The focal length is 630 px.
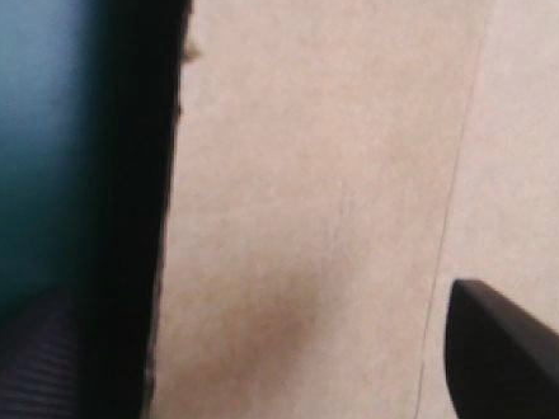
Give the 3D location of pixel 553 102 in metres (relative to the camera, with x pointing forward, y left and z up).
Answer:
(0.190, -0.082, 0.032)

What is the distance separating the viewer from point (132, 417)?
0.140m

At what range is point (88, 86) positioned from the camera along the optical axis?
11.4cm

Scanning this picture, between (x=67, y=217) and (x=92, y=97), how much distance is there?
24 mm

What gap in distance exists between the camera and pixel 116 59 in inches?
4.53

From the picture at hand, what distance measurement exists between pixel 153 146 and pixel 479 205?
10.2 cm

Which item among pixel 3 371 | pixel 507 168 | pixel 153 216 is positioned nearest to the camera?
pixel 3 371

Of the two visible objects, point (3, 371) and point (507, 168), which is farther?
point (507, 168)

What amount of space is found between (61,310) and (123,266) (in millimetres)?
20

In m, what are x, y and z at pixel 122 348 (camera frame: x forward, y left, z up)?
(0.133, 0.033, -0.029)

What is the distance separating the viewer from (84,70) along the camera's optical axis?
0.113 m

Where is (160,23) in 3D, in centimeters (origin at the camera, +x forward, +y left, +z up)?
(11.8, 2.3, 3.6)

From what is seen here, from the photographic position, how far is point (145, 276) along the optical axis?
13.1 cm

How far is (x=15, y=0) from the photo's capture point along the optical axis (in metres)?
0.103

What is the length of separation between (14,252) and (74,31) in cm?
4.2

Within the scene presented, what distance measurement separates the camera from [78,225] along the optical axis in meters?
0.120

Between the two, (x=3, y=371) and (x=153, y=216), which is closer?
(x=3, y=371)

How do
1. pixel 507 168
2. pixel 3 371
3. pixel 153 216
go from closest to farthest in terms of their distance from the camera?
pixel 3 371 < pixel 153 216 < pixel 507 168

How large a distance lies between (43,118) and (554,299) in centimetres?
18.0

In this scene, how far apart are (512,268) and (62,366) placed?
14.2 cm

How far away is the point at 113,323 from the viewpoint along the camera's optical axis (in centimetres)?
13.1

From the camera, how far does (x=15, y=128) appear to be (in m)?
0.109
